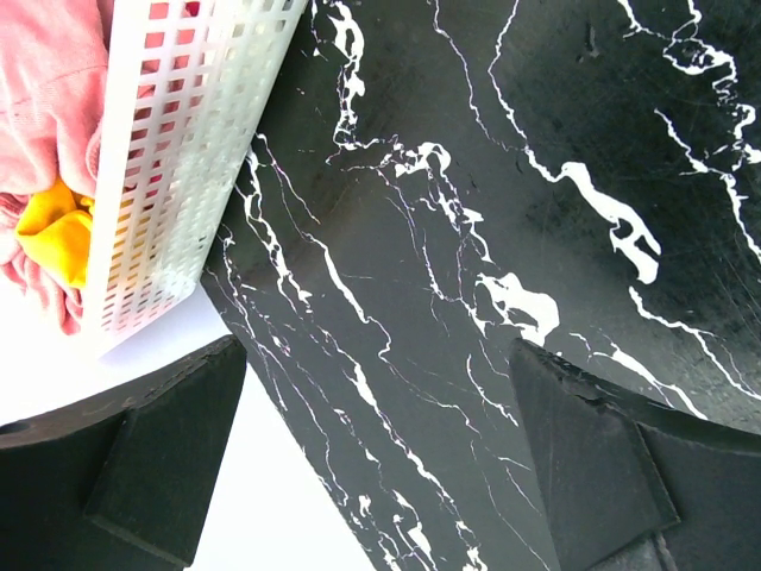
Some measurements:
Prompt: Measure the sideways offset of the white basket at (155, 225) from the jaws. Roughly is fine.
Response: Around 12 centimeters left.

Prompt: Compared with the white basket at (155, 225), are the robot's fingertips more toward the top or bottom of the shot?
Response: The robot's fingertips are closer to the bottom edge than the white basket at (155, 225).

